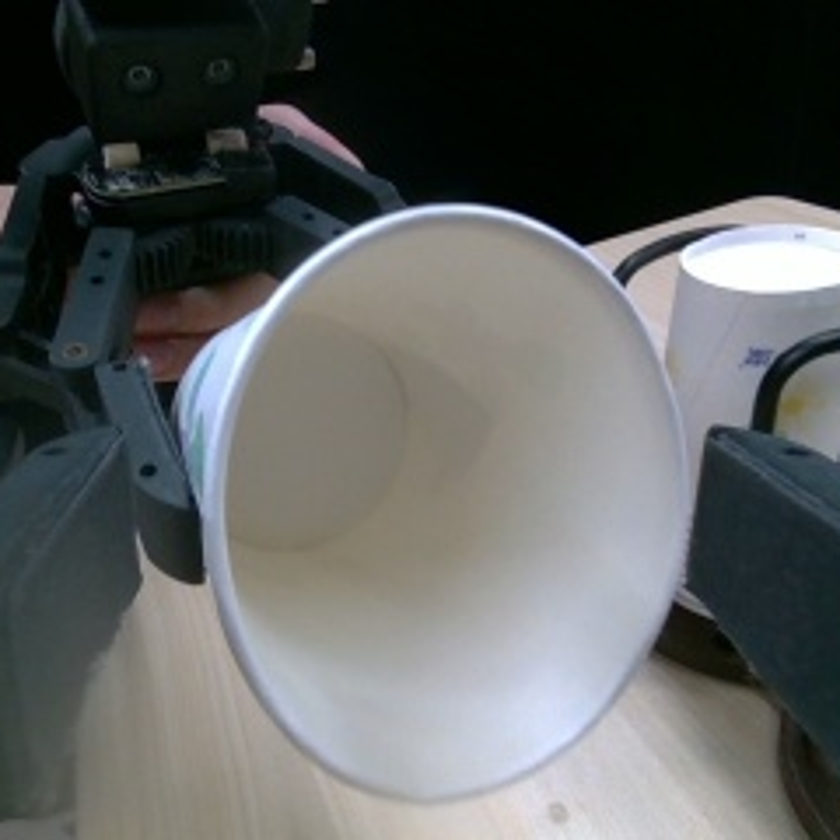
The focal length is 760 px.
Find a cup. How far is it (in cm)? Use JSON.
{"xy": [432, 432], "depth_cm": 15.2}
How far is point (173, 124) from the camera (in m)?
0.189
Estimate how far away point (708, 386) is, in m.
0.235
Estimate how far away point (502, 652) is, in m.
0.122
